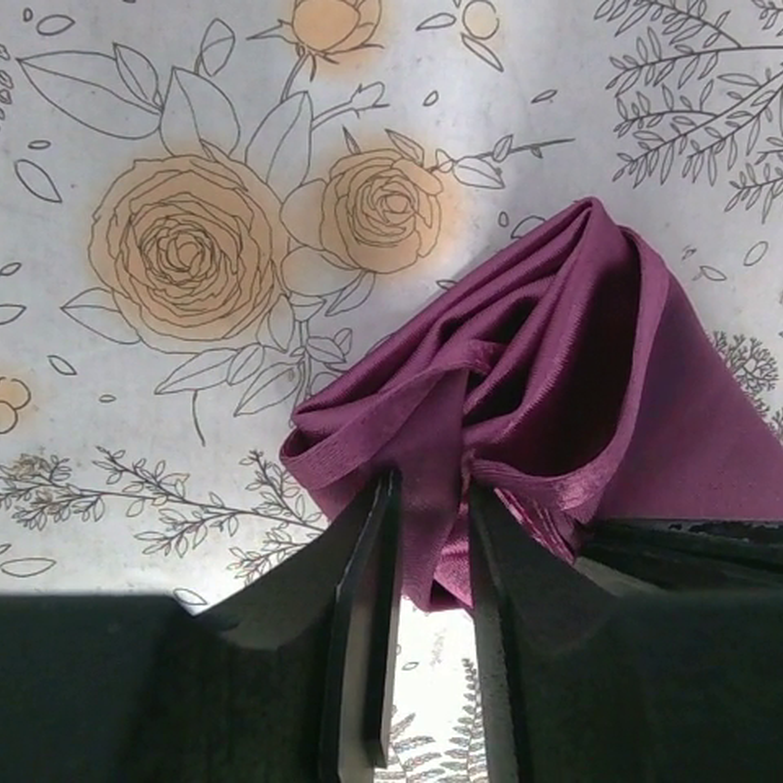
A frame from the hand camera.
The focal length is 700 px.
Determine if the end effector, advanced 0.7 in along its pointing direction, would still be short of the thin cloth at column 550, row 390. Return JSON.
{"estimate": false}
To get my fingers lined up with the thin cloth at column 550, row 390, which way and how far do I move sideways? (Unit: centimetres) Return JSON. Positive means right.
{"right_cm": 2.4}
